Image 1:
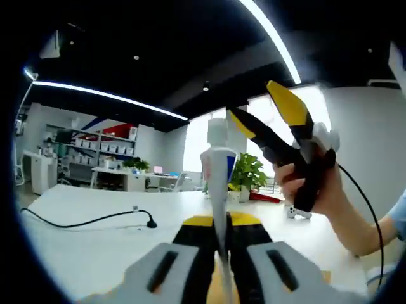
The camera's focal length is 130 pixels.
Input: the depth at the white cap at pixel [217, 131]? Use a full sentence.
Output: Relative to the camera, the white cap at pixel [217, 131] sits at a depth of 0.3 feet.
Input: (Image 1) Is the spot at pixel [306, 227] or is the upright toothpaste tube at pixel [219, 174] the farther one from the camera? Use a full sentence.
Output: Of the spot at pixel [306, 227] and the upright toothpaste tube at pixel [219, 174], the one farther from the camera is the spot at pixel [306, 227].
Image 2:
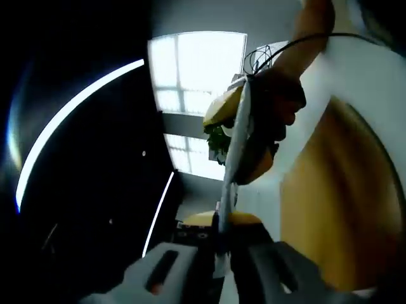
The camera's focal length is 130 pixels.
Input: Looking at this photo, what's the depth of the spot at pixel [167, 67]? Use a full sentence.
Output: The spot at pixel [167, 67] sits 6.6 feet from the camera.
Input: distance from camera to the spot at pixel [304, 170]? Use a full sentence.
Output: In camera coordinates, the spot at pixel [304, 170] has a depth of 0.6 feet.
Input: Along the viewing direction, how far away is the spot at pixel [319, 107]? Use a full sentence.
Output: The z-distance from the camera to the spot at pixel [319, 107] is 0.6 feet.
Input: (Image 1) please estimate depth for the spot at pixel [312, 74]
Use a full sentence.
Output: Along the camera's viewing axis, the spot at pixel [312, 74] is 5.7 feet out.
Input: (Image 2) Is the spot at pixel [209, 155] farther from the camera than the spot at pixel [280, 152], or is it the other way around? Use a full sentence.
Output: From the camera's viewpoint, the farther of the spot at pixel [209, 155] and the spot at pixel [280, 152] is the spot at pixel [209, 155].
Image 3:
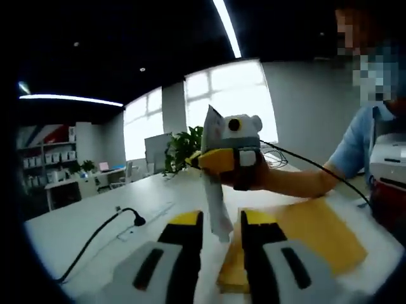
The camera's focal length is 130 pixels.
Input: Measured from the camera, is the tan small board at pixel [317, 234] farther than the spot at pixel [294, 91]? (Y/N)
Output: N
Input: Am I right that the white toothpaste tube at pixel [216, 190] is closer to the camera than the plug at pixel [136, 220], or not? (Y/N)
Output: Y
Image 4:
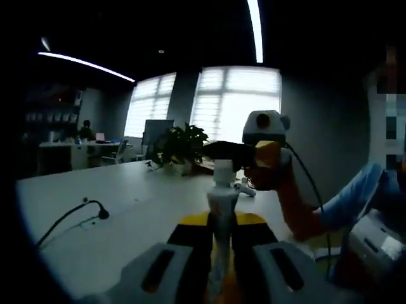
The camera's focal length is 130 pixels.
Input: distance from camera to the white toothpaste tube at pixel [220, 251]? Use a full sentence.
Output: The camera's distance to the white toothpaste tube at pixel [220, 251] comes out to 0.3 feet.
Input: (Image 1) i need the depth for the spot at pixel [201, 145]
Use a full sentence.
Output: The spot at pixel [201, 145] lies at roughly 12.5 feet from the camera.
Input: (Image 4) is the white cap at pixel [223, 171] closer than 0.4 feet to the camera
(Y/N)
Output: Y
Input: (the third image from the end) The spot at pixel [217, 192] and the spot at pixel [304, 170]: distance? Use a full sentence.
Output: Between the spot at pixel [217, 192] and the spot at pixel [304, 170], the distance is 16.6 feet.
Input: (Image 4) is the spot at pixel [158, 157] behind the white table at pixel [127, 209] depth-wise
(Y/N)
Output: Y
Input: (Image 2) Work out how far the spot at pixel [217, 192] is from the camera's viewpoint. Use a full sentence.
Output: From the lens, the spot at pixel [217, 192] is about 16.5 feet away.
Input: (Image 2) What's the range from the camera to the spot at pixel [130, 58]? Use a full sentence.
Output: The spot at pixel [130, 58] lies at roughly 5.1 feet from the camera.
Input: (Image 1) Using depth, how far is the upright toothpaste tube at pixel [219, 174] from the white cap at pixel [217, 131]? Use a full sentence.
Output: A straight line from the upright toothpaste tube at pixel [219, 174] to the white cap at pixel [217, 131] would be 0.1 feet long.
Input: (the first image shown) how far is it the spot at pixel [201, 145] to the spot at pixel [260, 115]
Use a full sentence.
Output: Measured in 3D, the distance from the spot at pixel [201, 145] to the spot at pixel [260, 115] is 6.2 feet.
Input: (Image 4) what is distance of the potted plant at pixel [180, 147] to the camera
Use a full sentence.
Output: The potted plant at pixel [180, 147] has a depth from the camera of 2.9 feet.
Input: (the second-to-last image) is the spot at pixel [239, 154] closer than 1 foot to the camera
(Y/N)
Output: Y
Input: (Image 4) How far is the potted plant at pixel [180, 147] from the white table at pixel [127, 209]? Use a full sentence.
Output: The estimated distance from the white table at pixel [127, 209] to the potted plant at pixel [180, 147] is 1.9 feet.
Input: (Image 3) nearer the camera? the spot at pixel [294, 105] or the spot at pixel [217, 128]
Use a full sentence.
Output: Comparing how far the spot at pixel [294, 105] and the spot at pixel [217, 128] are from the camera, the nearer is the spot at pixel [217, 128].
